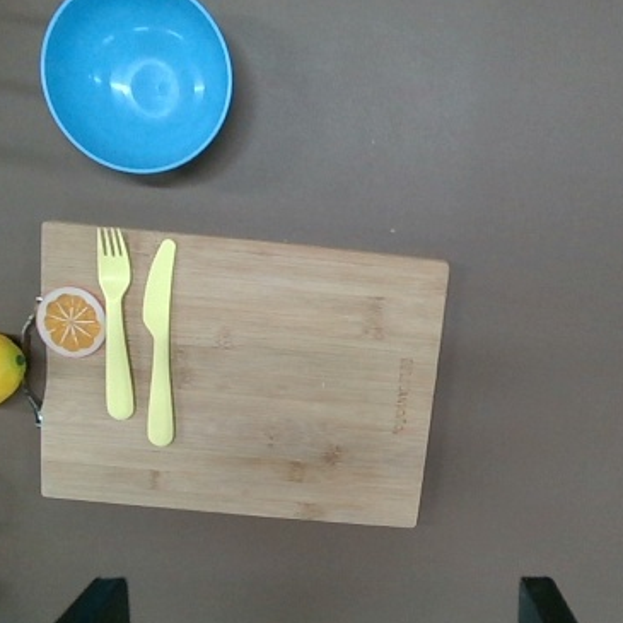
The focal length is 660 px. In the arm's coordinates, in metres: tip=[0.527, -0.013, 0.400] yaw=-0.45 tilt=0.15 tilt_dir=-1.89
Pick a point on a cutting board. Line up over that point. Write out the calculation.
Cutting board: pixel (306, 343)
Going straight down, the gripper lands at: (345, 305)
Gap right in the picture: about -0.033 m
Gap up in the picture: about -0.031 m
Picture right, in the arm's axes = (cos(yaw), sin(yaw)) = (cos(-0.45), sin(-0.45)) = (0.900, -0.435)
Picture up, in the arm's axes = (-sin(yaw), cos(yaw)) = (0.435, 0.900)
Move = gap right * picture right + gap up * picture up = -0.033 * (0.900, -0.435) + (-0.031) * (0.435, 0.900) = (-0.043, -0.014) m
Target = tip + move = (0.527, -0.013) + (-0.043, -0.014) = (0.484, -0.027) m
Distance to move = sqrt((-0.043)^2 + (-0.014)^2) = 0.045 m
Lined up before the move (within 0.02 m)? 0.045 >= 0.02, so no
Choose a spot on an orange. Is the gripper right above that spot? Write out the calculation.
Orange: pixel (72, 316)
Going straight down, the gripper lands at: (345, 305)
Gap right in the picture: about -0.222 m
Gap up in the picture: about -0.003 m
Picture right, in the arm's axes = (cos(yaw), sin(yaw)) = (cos(-0.45), sin(-0.45)) = (0.900, -0.435)
Picture up, in the arm's axes = (-sin(yaw), cos(yaw)) = (0.435, 0.900)
Move = gap right * picture right + gap up * picture up = -0.222 * (0.900, -0.435) + (-0.003) * (0.435, 0.900) = (-0.201, 0.094) m
Target = tip + move = (0.527, -0.013) + (-0.201, 0.094) = (0.326, 0.081) m
Distance to move = sqrt((-0.201)^2 + 0.094^2) = 0.222 m
Lined up (within 0.02 m)? 0.222 >= 0.02, so no
